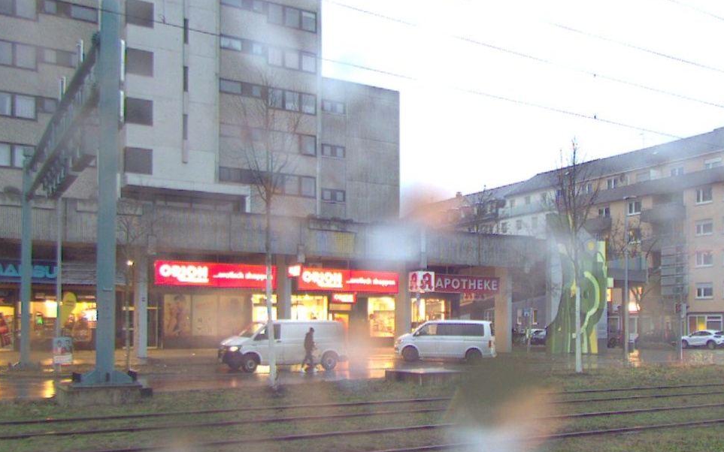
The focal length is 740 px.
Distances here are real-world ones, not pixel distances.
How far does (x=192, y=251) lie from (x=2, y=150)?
482 inches

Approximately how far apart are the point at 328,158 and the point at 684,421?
52.6 m

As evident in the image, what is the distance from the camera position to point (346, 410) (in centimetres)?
1115

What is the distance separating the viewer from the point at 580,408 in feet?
37.5

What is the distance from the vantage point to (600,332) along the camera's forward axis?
1835 inches

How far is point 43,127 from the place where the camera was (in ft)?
70.9

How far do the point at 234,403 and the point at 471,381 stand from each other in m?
6.38

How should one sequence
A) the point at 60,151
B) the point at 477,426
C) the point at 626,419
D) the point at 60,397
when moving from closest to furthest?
the point at 477,426, the point at 626,419, the point at 60,397, the point at 60,151

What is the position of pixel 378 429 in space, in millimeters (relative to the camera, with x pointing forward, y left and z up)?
(9010, -211, -2443)

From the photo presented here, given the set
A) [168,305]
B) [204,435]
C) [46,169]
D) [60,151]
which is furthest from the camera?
[168,305]

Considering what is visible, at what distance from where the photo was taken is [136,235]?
32659mm

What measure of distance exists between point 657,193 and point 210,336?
49.9 metres

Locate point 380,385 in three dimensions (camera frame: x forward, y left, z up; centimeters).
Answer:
(1557, -41, -328)

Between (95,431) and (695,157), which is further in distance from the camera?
(695,157)

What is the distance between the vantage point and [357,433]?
8.64 metres

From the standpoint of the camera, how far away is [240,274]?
36395 mm

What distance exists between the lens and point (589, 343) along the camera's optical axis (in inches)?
1817

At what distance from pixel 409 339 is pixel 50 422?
2607 cm

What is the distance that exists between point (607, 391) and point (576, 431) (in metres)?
5.63

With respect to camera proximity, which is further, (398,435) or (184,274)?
(184,274)

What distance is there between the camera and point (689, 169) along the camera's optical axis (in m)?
67.7

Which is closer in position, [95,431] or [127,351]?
[95,431]

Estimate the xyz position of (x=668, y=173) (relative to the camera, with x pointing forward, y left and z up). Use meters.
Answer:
(69.81, -28.80, 4.72)
